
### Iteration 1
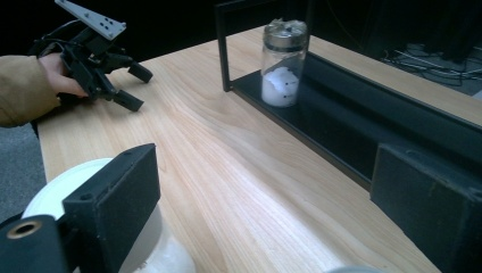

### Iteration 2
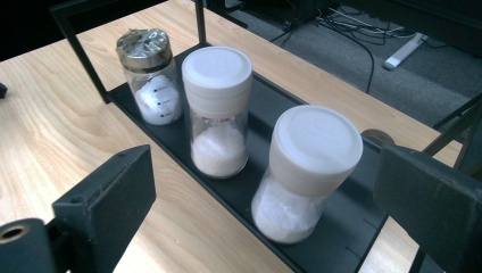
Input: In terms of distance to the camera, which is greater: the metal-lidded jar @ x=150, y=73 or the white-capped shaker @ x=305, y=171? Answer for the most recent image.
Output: I'd go with the metal-lidded jar.
